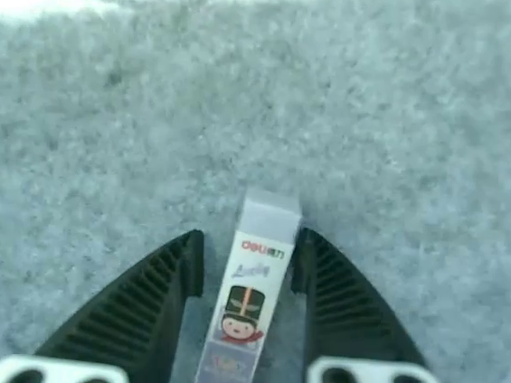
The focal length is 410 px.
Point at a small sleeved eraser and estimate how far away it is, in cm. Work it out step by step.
Position in the image: (258, 279)
Opposite edges: (222, 284), (277, 298)
Size in the image = √((277 − 222)² + (298 − 284)²) = 57 px
Actual size ≈ 1.5 cm
Depth = focal length × actual size / size in the image = 410 × 1.5 / 57 = 10.8 cm
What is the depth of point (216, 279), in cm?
12.9
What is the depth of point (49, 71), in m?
0.121
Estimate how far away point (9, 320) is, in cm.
13.8
